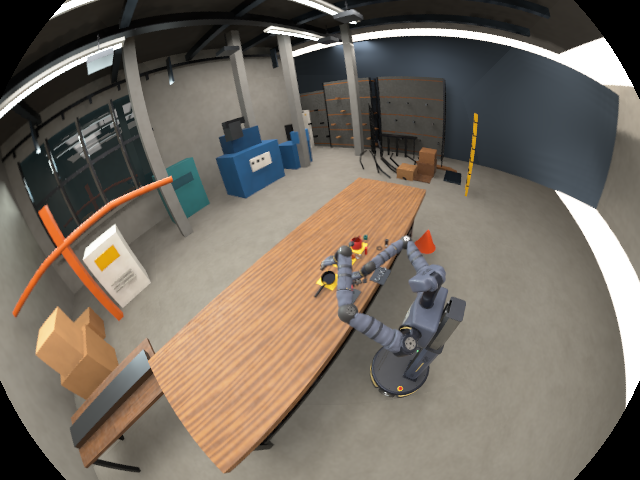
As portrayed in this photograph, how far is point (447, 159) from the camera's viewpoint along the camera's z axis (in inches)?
245.80

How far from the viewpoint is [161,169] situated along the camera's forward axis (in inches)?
131.05

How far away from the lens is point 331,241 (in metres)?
2.059

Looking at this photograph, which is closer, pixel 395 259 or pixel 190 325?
pixel 190 325

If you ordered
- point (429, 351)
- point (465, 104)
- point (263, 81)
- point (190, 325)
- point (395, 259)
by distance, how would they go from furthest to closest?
1. point (263, 81)
2. point (465, 104)
3. point (395, 259)
4. point (190, 325)
5. point (429, 351)

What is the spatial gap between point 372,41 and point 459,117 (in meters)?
4.206

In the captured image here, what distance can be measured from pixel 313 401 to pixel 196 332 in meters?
1.221

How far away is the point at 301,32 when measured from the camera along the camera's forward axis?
154.65 inches

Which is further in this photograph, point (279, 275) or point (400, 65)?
point (400, 65)

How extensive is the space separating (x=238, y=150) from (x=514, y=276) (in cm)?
660.4

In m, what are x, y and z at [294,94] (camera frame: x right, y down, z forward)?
(-0.758, -4.327, 5.198)

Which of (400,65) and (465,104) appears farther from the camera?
(400,65)

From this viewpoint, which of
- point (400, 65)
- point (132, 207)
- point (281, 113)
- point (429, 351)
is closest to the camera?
point (429, 351)

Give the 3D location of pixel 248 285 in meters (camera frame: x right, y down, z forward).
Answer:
(-0.621, 0.395, 1.728)

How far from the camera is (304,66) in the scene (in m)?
7.163

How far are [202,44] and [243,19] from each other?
168.5 centimetres

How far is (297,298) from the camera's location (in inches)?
61.51

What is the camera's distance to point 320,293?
157.4 centimetres

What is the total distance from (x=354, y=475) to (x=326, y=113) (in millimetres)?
9772

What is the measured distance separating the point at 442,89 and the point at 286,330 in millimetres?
7485

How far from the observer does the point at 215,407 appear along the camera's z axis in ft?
2.954

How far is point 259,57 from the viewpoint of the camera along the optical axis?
602.3cm

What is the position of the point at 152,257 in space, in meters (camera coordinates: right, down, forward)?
(-3.917, 0.409, 3.826)
